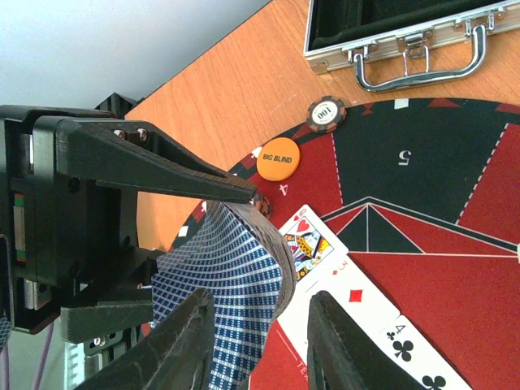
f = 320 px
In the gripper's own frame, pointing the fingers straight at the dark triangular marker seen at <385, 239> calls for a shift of 3.9 inches right and 3.1 inches down.
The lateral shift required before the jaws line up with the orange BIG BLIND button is 0.6 inches right.
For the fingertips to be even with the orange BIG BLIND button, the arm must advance 9.5 inches.
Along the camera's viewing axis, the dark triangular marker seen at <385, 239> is 10.2 inches out.
